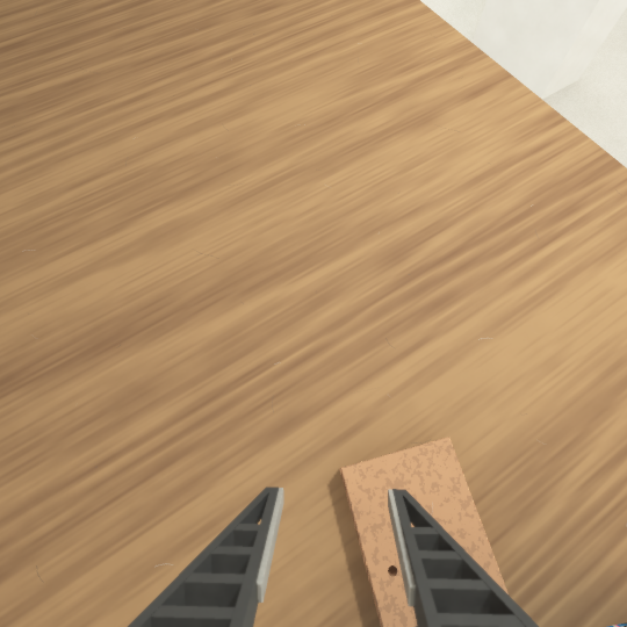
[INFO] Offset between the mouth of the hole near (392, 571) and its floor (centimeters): 0.5 cm
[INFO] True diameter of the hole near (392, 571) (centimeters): 0.4 cm
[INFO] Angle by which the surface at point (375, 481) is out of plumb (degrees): 90 degrees
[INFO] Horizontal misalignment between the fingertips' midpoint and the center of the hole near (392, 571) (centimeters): 4.5 cm
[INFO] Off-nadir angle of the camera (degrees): 23 degrees
